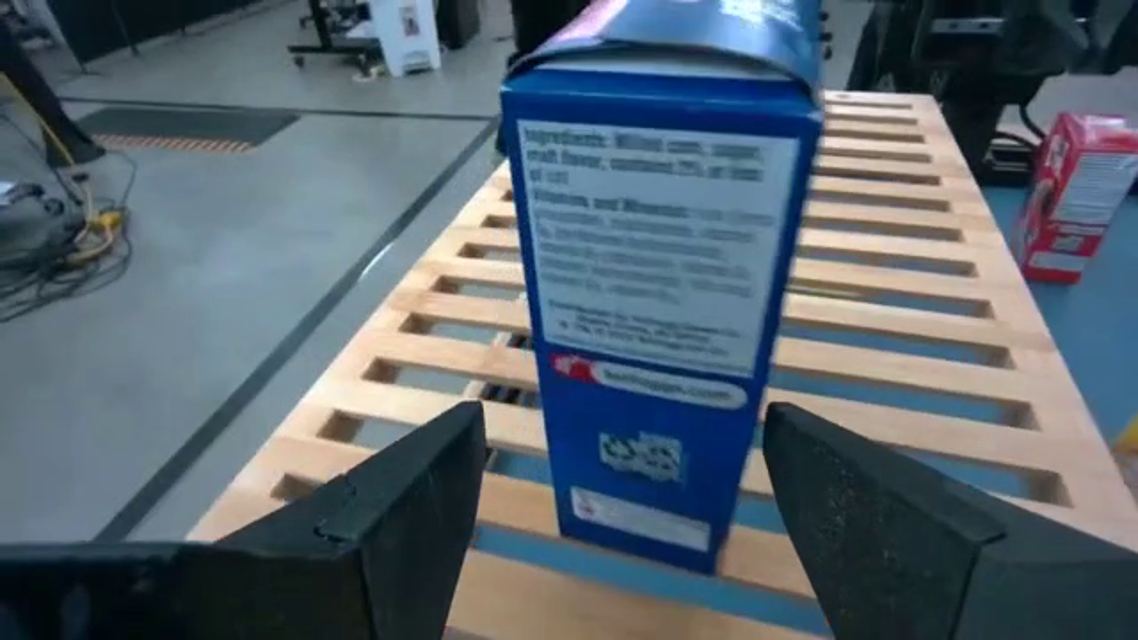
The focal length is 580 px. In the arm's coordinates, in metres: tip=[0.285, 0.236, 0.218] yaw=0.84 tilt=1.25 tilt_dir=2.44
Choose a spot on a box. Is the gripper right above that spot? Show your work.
Box: pixel (658, 304)
Spot straight below the gripper: (637, 575)
Error right in the picture ≈ 0.008 m
Error up in the picture ≈ 0.014 m
Picture right, in the arm's axes = (cos(yaw), sin(yaw)) = (cos(0.84), sin(0.84)) = (0.667, 0.745)
Picture up, in the arm's axes = (-sin(yaw), cos(yaw)) = (-0.745, 0.667)
Move = error right · picture right + error up · picture up = 0.008 · (0.667, 0.745) + 0.014 · (-0.745, 0.667) = (-0.005, 0.015) m
Target = tip + move = (0.285, 0.236) + (-0.005, 0.015) = (0.280, 0.251) m
Distance to move = √((-0.005)² + 0.015²) = 0.016 m
Lined up (within 0.02 m)? 0.016 < 0.02, so yes
